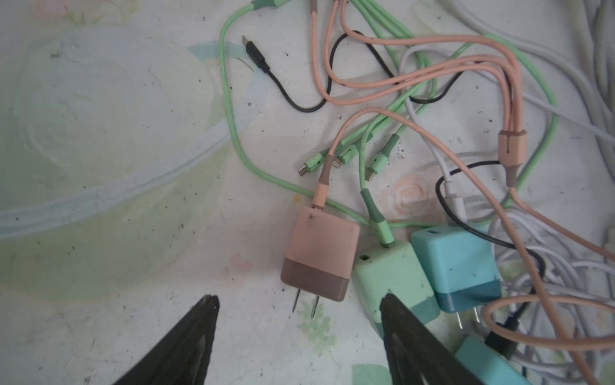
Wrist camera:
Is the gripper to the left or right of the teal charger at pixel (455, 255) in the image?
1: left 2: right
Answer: 1
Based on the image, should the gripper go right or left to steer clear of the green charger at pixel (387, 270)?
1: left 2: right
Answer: 1
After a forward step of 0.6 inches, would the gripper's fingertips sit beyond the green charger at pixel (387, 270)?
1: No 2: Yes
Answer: 1
